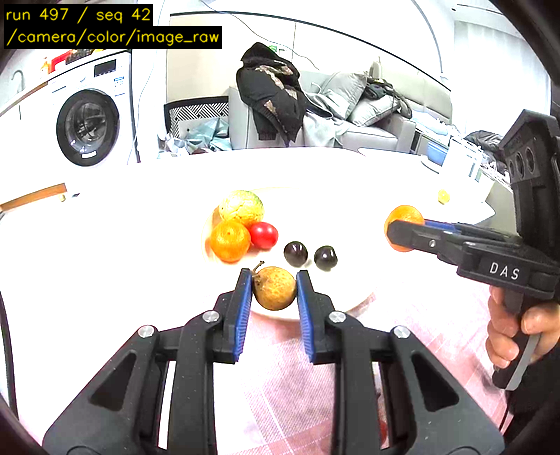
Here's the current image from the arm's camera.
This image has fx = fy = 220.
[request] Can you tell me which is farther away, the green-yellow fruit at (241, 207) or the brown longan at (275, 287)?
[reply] the green-yellow fruit
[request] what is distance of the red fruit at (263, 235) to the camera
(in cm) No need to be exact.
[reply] ~26 centimeters
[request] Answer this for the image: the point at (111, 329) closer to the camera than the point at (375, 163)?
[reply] yep
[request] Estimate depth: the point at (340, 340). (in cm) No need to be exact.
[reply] ~6 centimeters
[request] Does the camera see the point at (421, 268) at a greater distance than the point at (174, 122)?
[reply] nope
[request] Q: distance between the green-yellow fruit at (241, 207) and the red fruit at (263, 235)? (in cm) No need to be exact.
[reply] ~4 centimeters
